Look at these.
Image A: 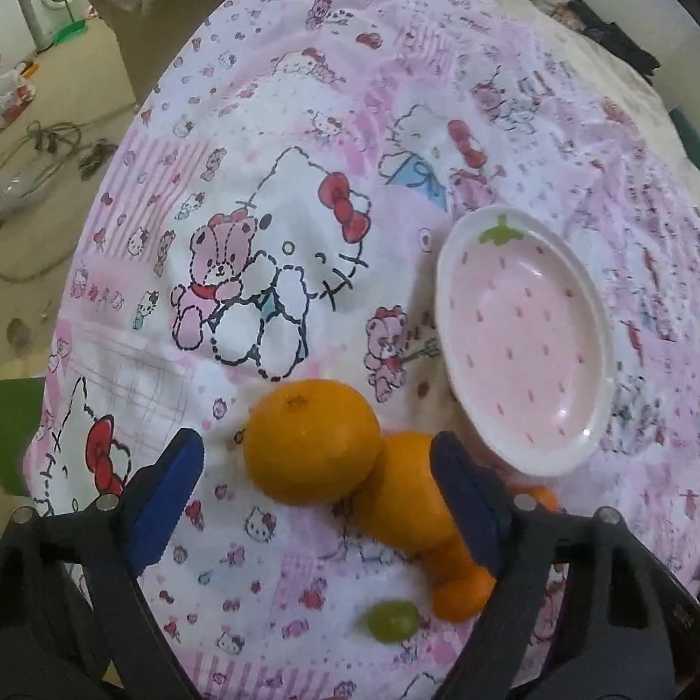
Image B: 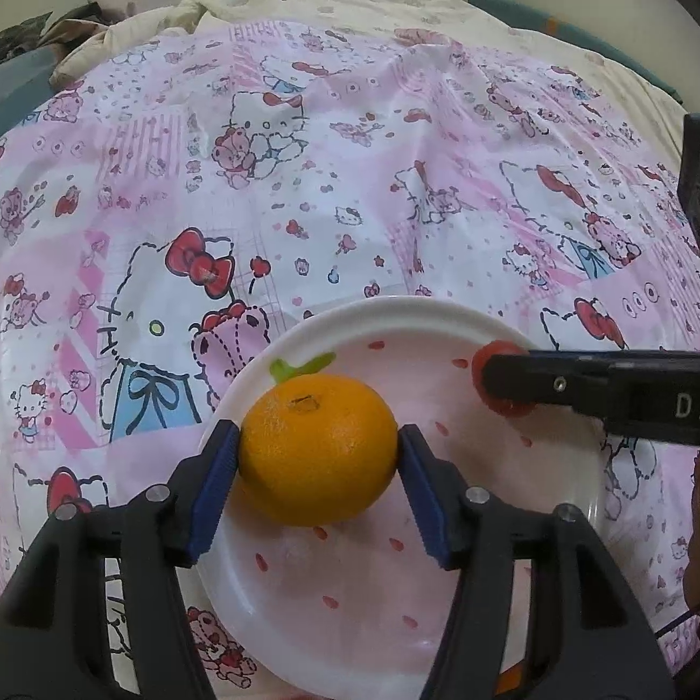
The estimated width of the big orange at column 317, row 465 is 53 millimeters.
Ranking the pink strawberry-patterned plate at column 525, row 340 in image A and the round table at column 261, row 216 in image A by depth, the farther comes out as the pink strawberry-patterned plate.
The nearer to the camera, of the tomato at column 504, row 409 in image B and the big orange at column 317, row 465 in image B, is the big orange.
